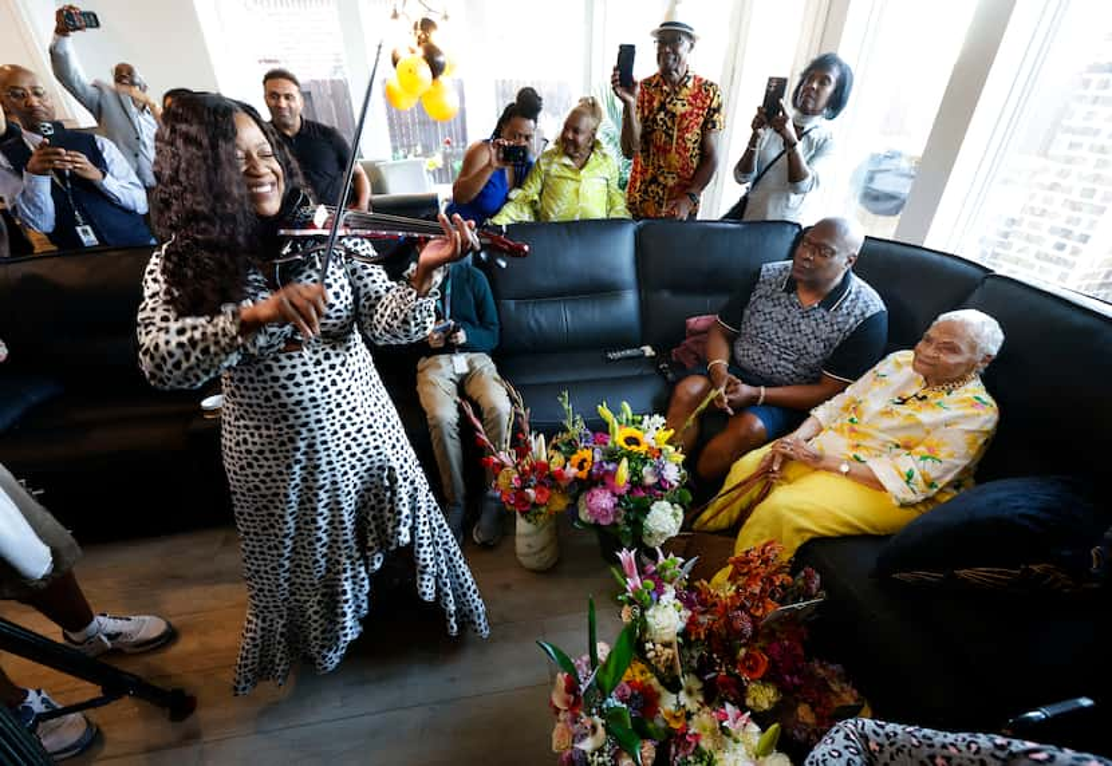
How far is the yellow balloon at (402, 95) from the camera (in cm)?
298.8
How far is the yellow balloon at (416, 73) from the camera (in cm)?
278.3
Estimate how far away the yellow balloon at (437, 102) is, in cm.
320.7
